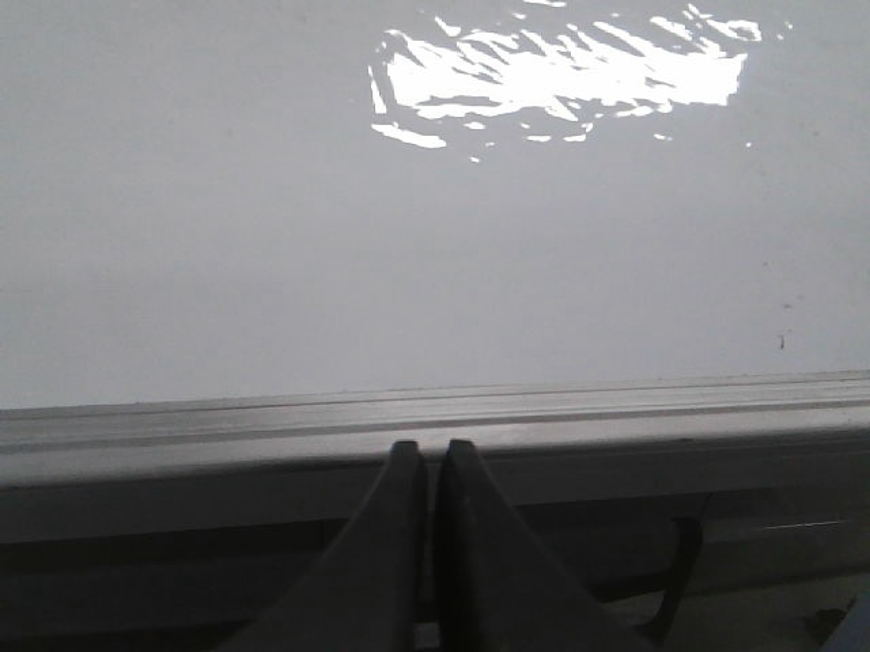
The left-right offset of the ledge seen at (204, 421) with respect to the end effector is 6.0 centimetres left.
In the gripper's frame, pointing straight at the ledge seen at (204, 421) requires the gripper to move down.
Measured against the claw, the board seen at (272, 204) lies left.
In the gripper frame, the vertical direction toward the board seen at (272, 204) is up.
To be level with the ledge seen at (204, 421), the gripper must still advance 6.0 centimetres.
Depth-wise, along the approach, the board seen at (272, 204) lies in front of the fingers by 9.7 centimetres.
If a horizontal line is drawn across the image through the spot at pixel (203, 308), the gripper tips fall below it.
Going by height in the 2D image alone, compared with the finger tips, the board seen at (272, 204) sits higher.
